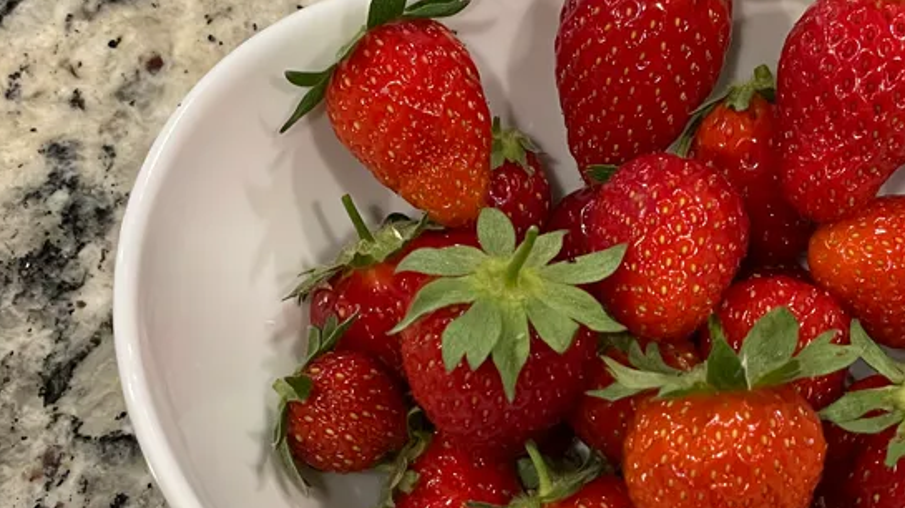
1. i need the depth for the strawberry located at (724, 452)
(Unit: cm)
~23.5 cm
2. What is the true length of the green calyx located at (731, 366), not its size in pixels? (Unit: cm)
~3.8 cm
